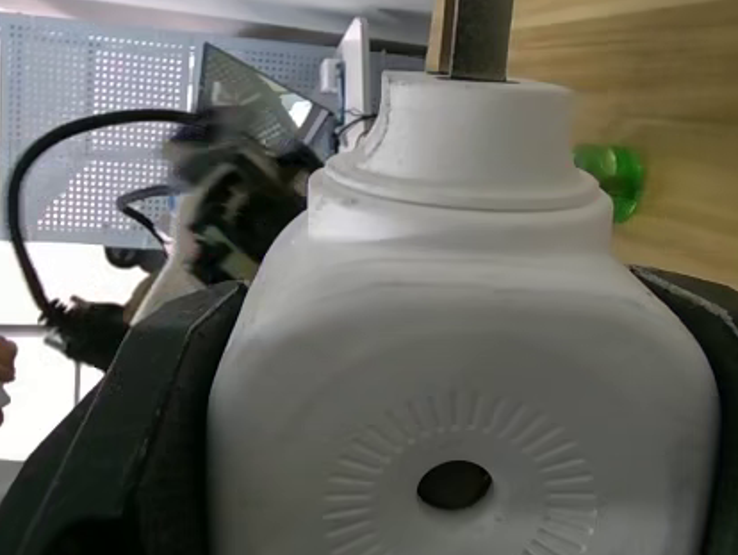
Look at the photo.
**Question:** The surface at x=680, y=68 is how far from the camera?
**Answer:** 15.2 in

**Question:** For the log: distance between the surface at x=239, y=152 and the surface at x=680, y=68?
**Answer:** 10.9 in

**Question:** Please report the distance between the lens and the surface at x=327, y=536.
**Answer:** 3.0 in

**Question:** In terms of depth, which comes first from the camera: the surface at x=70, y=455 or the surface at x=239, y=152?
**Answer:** the surface at x=70, y=455

